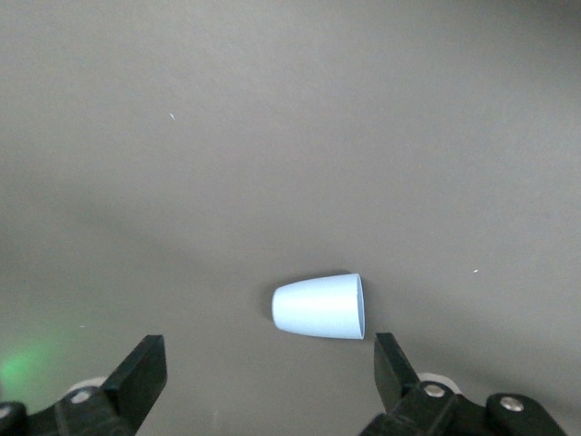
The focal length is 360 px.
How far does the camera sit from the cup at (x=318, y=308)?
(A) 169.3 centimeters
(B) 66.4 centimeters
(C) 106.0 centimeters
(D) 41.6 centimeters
(D)
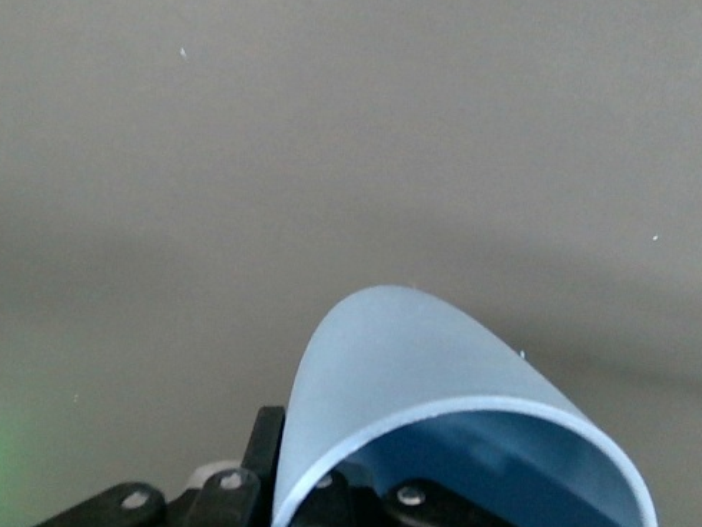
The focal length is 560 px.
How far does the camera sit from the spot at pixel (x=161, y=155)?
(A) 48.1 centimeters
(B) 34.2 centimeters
(A)
